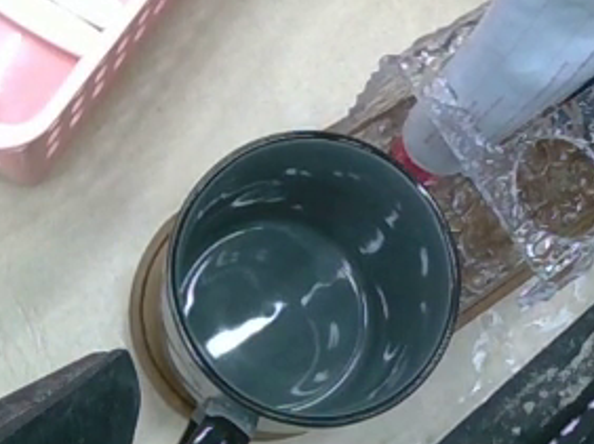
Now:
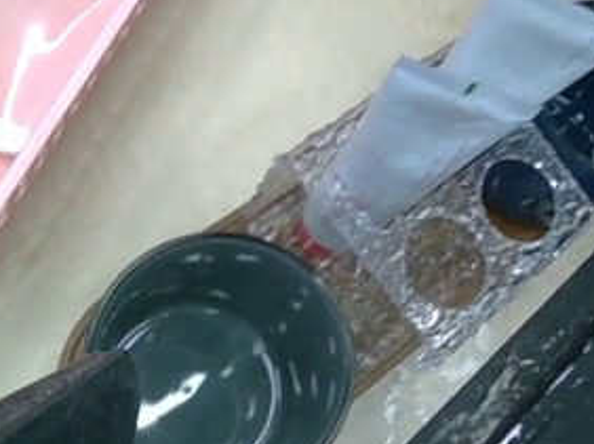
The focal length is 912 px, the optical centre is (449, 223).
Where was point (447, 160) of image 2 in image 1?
[577, 65]
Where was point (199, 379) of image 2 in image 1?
[280, 304]
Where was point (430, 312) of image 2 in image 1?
[542, 239]
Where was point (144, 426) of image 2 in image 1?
[224, 352]
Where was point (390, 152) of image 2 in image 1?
[515, 51]
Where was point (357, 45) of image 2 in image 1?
out of view
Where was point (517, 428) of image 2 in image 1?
out of view
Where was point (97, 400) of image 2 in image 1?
on the gripper
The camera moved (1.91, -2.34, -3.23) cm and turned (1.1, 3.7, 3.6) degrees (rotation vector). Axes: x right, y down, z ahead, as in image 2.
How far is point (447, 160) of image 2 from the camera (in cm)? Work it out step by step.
Same point in image 1: (577, 65)
Lens distortion: small
Corrected for the turn = (577, 65) rotated by (-1.1, -3.7, -3.6) degrees = (508, 78)
Disparity in y = 78 − 160 = -82 px
Pixels from centre = 78 − 223 = -145 px
Depth = (focal length × move down − pixels from centre × move ahead) ÷ disparity = (912 × (-2.34) − (-145) × (-3.23)) ÷ (-82) = (-2134.08 − 468.35) ÷ (-82) = -2602.43 ÷ (-82) = 31.7 cm
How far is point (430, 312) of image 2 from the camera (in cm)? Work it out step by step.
Same point in image 1: (542, 239)
Lens distortion: small
Corrected for the turn = (542, 239) rotated by (-1.1, -3.7, -3.6) degrees = (484, 252)
Disparity in y = 252 − 312 = -60 px
Pixels from centre = 252 − 223 = 29 px
Depth = (focal length × move down − pixels from centre × move ahead) ÷ disparity = (912 × (-2.34) − 29 × (-3.23)) ÷ (-60) = (-2134.08 − (-93.67)) ÷ (-60) = -2040.41 ÷ (-60) = 34.0 cm
